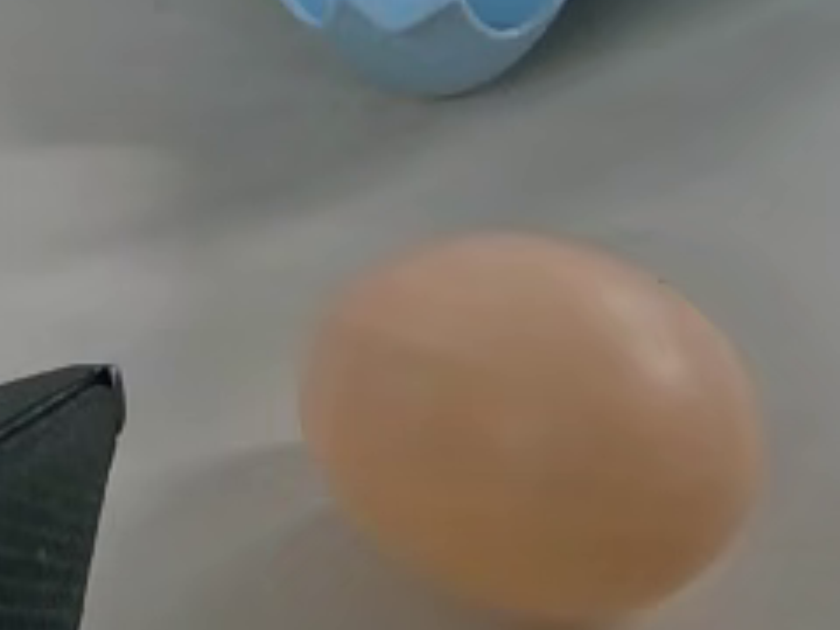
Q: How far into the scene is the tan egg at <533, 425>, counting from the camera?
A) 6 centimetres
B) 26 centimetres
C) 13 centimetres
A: C
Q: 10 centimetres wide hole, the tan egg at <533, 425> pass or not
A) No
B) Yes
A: B
